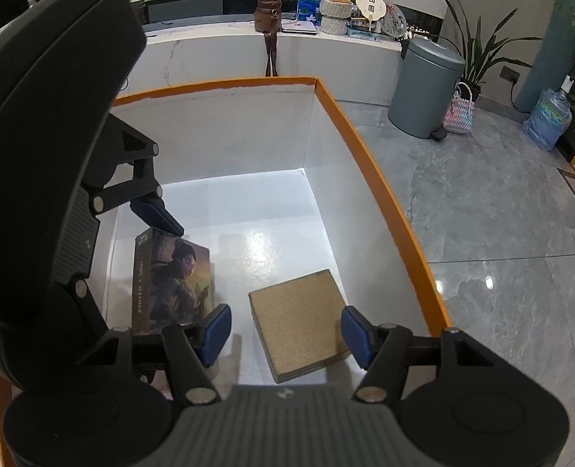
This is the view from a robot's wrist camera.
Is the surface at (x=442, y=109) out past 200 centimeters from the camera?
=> No.
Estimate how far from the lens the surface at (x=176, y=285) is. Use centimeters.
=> 18.2 centimeters.
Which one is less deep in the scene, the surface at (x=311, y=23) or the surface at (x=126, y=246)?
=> The surface at (x=126, y=246).
